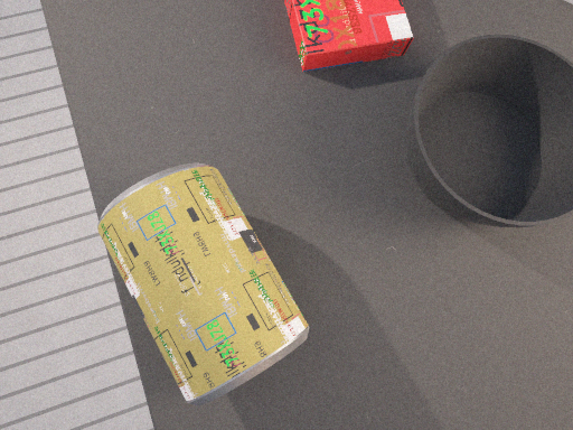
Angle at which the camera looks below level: 76 deg
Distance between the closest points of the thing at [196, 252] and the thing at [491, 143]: 11 cm
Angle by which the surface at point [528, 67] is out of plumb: 13 deg
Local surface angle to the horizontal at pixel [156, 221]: 9 deg
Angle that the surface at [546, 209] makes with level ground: 75 deg
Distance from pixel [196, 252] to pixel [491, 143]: 23 cm
